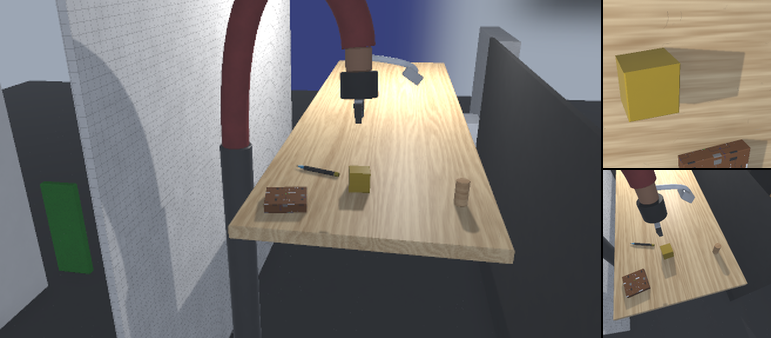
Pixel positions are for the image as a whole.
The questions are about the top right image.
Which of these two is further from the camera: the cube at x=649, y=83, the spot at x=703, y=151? spot at x=703, y=151
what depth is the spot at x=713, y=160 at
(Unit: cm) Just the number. 32.3
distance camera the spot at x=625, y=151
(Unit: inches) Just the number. 11.5
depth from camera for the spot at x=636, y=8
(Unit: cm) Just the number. 23.5
